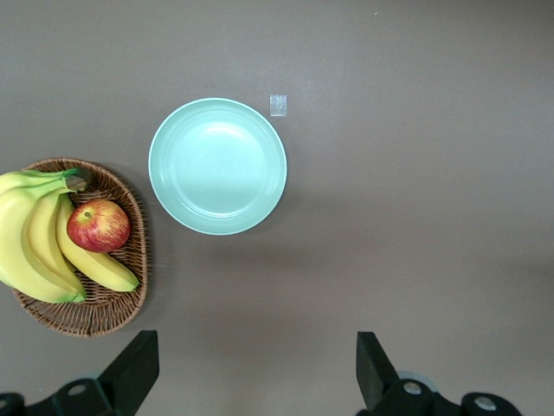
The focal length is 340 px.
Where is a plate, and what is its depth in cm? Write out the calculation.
Position in the image: (218, 158)
Edge pixels: (149, 166), (286, 166)
Apparent span = 286 - 149 = 137 px
Actual span ≈ 19.7 cm
Depth = focal length · actual span / apparent span = 340 · 19.7 / 137 = 48.9 cm
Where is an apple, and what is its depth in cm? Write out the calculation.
Position in the image: (99, 225)
Edge pixels: (98, 199), (98, 252)
Apparent span = 252 - 199 = 53 px
Actual span ≈ 7.3 cm
Depth = focal length · actual span / apparent span = 340 · 7.3 / 53 = 46.8 cm
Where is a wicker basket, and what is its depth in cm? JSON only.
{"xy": [106, 309], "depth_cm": 54.2}
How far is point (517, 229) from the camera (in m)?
0.547
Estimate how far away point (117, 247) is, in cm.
47.6
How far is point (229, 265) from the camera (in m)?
0.544
